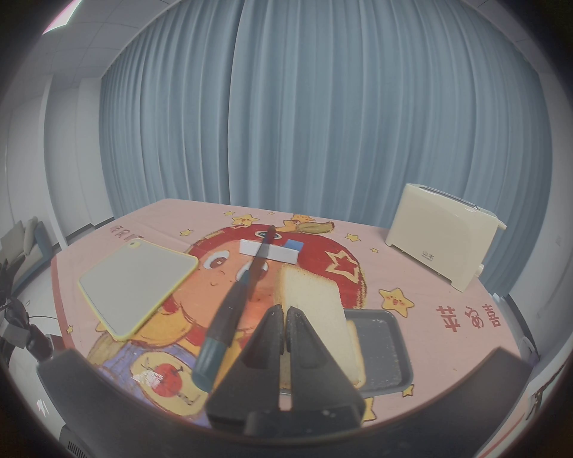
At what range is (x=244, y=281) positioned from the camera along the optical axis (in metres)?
0.153

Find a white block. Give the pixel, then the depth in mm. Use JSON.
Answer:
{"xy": [284, 255], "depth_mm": 279}

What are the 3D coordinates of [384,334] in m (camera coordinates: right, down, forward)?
(0.122, 0.130, 0.151)

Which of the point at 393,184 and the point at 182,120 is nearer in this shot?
the point at 393,184

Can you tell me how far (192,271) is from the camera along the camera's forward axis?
0.240 meters

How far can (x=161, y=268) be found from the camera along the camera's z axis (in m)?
0.234

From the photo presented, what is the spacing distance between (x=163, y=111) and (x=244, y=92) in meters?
0.861

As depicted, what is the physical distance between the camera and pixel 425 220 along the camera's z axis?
0.251 metres

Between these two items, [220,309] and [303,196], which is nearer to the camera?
[220,309]

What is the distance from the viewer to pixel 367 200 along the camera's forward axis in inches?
33.79

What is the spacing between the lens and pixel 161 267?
23.5 cm

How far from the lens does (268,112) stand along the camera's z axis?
2.571 feet

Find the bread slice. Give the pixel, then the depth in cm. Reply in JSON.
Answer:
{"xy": [316, 304], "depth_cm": 9.8}

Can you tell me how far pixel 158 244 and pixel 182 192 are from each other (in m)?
1.213

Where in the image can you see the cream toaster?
(441, 233)

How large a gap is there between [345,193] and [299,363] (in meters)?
0.920

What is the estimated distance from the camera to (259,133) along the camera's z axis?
832 mm

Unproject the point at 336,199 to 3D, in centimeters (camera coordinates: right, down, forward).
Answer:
(29.6, -18.5, 89.5)

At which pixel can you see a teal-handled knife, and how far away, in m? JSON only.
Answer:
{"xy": [229, 316], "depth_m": 0.118}

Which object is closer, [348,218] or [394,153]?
[394,153]

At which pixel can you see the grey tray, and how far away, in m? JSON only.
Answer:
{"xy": [382, 352], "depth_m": 0.130}

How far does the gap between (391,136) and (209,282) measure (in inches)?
39.44
